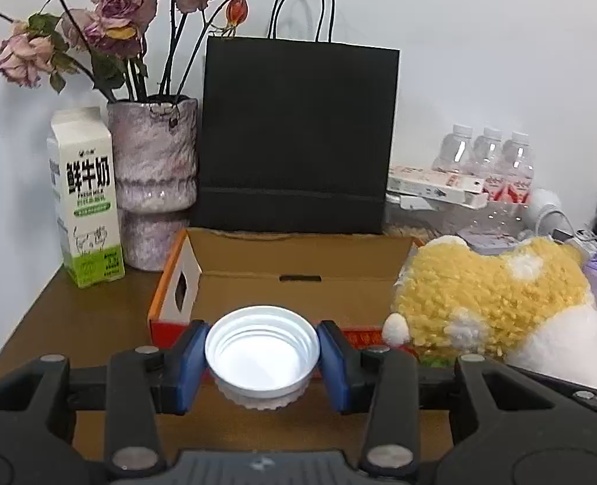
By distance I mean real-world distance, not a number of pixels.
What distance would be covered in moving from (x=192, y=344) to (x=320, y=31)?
60.0 cm

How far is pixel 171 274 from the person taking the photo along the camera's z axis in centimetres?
46.4

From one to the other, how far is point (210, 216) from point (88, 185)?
17.1 centimetres

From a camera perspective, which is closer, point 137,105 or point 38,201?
point 137,105

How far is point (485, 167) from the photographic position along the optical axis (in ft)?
2.283

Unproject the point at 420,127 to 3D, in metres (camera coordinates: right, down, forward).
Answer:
(0.202, -0.187, 0.682)

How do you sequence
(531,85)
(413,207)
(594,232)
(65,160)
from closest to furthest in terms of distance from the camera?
(65,160) → (413,207) → (531,85) → (594,232)

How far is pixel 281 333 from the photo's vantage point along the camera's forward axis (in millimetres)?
142

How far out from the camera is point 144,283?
56.9 cm

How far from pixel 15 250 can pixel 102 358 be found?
423mm

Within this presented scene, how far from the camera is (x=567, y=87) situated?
26.63 inches

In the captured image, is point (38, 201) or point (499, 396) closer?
point (499, 396)

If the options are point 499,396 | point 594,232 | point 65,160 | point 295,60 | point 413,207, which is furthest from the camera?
point 594,232

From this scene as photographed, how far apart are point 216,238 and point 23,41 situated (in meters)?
0.354

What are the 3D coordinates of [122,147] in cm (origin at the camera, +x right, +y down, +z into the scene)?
(-22.7, -12.2, 52.0)

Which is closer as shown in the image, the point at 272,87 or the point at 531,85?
the point at 272,87

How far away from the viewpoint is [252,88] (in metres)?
0.530

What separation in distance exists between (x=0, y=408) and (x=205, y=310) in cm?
45.3

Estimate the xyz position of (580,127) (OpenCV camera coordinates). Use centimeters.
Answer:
(56.4, -21.8, 71.0)

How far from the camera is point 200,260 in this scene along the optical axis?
59.3 centimetres

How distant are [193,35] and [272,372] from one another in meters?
0.592

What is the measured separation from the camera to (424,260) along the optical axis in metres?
0.209

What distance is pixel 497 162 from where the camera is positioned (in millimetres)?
702
